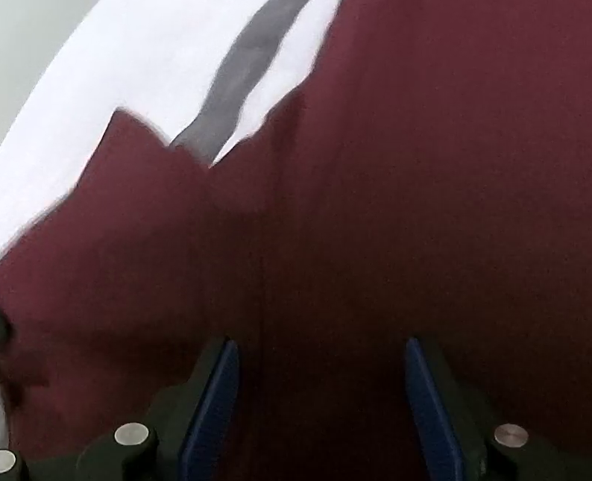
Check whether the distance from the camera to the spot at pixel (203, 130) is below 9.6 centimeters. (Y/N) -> N.
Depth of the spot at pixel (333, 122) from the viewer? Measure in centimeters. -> Maybe 15.3 centimeters.
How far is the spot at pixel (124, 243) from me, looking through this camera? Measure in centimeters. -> Maybe 16.6 centimeters.
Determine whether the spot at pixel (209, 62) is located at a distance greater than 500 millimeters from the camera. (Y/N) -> N.
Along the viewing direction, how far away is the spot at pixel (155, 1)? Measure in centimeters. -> 31.7 centimeters.
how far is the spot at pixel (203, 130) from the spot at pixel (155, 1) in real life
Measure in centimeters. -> About 18.5 centimeters, straight-line.
